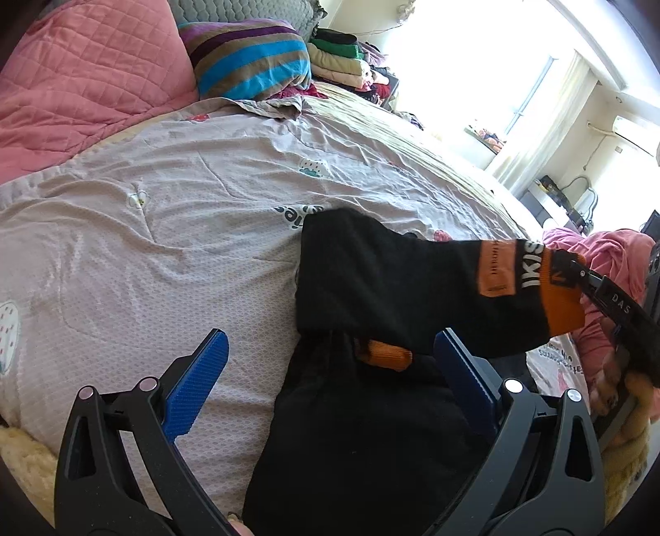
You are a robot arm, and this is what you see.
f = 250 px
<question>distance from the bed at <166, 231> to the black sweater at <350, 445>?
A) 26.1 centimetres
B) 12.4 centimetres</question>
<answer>A</answer>
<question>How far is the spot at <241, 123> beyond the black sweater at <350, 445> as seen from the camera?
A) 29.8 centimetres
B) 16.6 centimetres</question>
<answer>A</answer>
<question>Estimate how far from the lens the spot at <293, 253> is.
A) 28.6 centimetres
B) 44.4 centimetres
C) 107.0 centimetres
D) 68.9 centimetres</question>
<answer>A</answer>
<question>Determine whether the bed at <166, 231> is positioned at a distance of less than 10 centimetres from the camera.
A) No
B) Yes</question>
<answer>A</answer>
